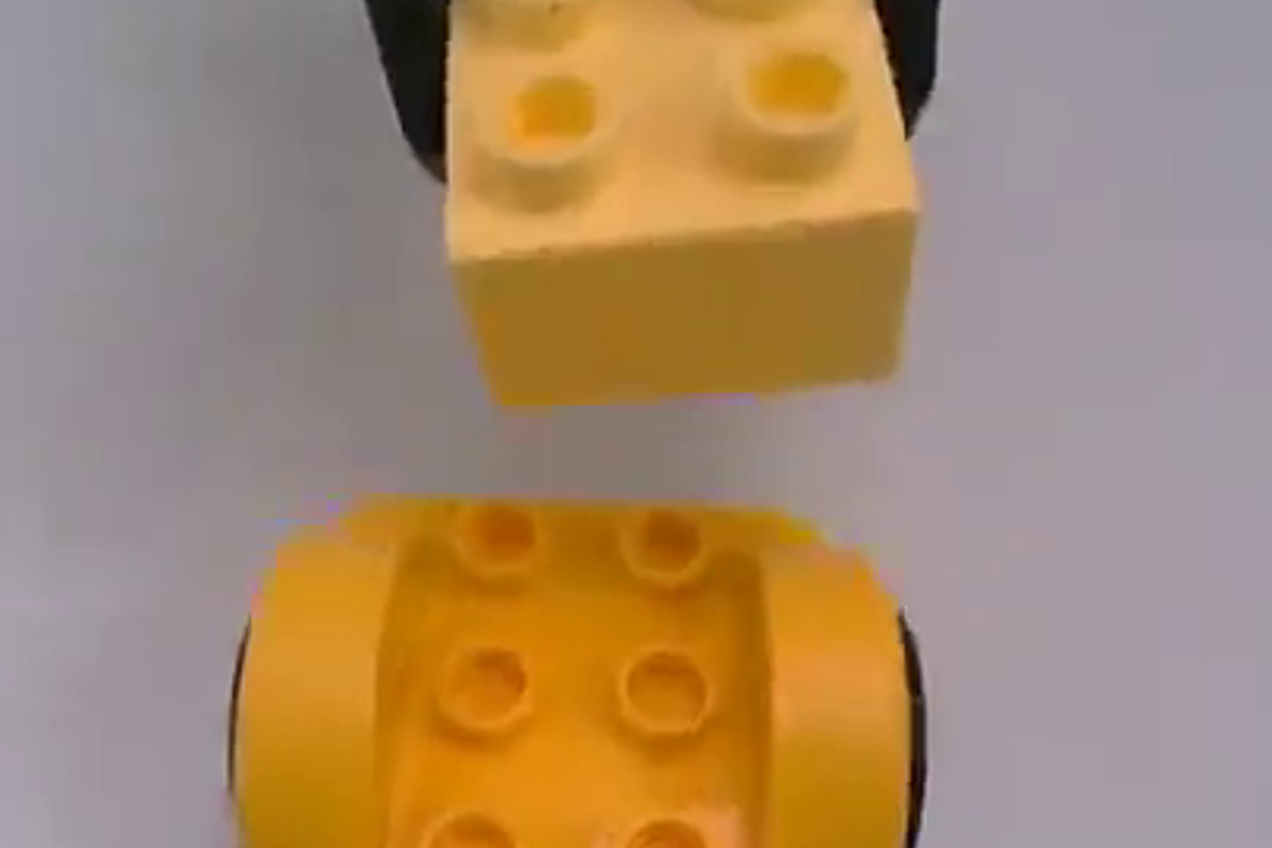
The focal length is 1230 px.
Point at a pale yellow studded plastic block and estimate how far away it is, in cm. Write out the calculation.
Location: (683, 180)
Edges: (450, 185), (901, 125)
Size in the image = sqrt((901 - 450)**2 + (185 - 125)**2) = 455 px
Physical size ~ 3.2 cm
Depth = focal length * physical size / size in the image = 1230 * 3.2 / 455 = 8.7 cm
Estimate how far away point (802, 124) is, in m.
0.08
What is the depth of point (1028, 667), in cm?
14.4
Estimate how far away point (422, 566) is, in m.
0.12
